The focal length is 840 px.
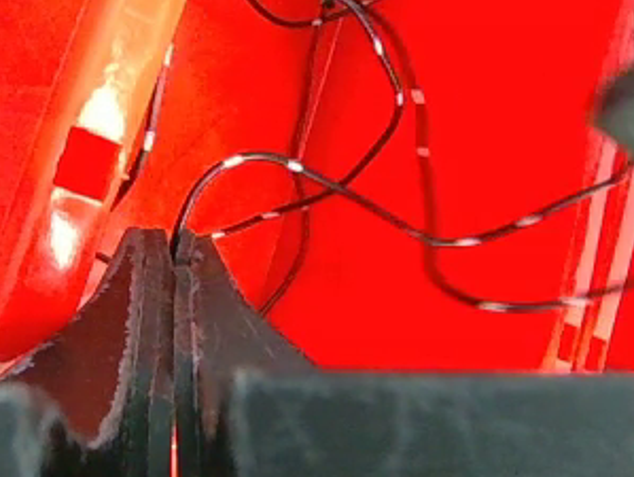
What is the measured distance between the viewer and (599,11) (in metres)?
0.183

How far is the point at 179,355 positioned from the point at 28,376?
0.017m

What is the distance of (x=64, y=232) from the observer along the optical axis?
90 millimetres

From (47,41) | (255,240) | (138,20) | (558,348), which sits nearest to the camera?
(138,20)

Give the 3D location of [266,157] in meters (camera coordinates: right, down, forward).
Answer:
(-0.013, -0.020, 0.203)

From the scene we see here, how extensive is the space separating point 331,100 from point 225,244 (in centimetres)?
4.7

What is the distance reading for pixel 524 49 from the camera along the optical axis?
192 mm

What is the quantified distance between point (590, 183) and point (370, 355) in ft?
0.200

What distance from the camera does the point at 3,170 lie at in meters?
0.095

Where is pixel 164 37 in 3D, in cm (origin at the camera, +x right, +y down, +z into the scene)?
(-1.8, -2.3, 9.3)

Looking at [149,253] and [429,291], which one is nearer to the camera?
[149,253]

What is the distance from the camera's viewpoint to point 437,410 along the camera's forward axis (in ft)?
0.118

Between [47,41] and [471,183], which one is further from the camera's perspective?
[471,183]

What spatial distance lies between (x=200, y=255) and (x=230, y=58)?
0.080 metres

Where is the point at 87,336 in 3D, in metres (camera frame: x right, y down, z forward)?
(-0.026, 0.011, 0.093)

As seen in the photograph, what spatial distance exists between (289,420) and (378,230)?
0.562 ft

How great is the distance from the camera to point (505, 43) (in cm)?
19.5

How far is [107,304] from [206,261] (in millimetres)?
25

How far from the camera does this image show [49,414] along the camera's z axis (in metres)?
0.035

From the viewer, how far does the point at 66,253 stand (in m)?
0.091

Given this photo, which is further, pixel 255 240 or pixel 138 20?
pixel 255 240

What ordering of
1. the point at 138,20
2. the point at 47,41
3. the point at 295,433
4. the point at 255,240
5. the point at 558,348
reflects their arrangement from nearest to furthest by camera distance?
the point at 295,433 → the point at 138,20 → the point at 47,41 → the point at 558,348 → the point at 255,240

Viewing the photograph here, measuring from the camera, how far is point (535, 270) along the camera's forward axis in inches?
7.10
